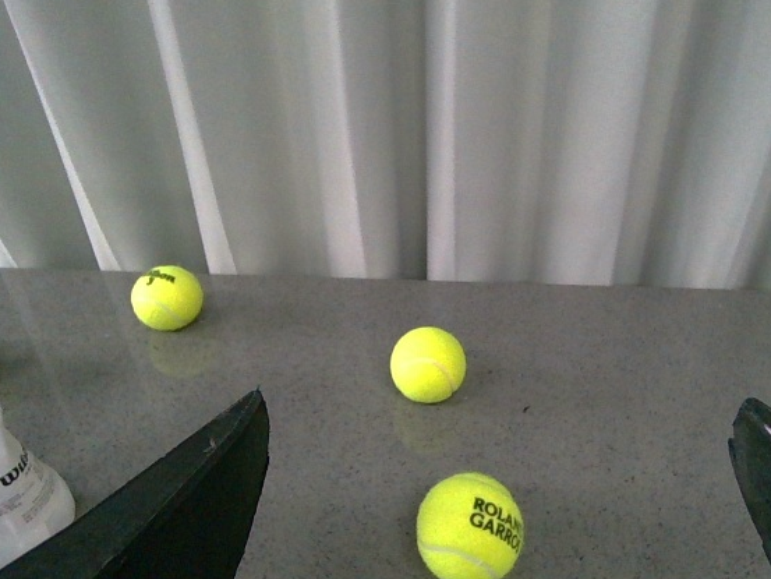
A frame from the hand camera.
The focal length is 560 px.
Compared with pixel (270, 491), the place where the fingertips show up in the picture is higher.
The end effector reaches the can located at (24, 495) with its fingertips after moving 28.0 centimeters to the left, 22.5 centimeters down and 16.2 centimeters forward.
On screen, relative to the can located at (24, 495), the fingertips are higher.
